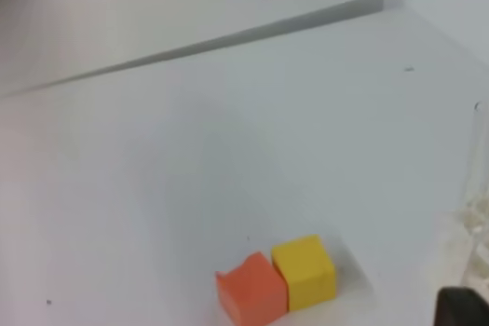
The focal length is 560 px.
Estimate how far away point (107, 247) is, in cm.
44.5
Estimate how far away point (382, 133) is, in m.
0.54
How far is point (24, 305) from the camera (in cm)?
41.0
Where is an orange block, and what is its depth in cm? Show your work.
Location: (252, 292)
Opposite edges: (223, 309), (280, 277)
Span in pixels = √((280 − 223)² + (309 − 277)²) = 65 px
Actual span ≈ 4.6 cm
Depth = focal length × actual span ÷ span in pixels = 560 × 4.6 ÷ 65 = 39.6 cm
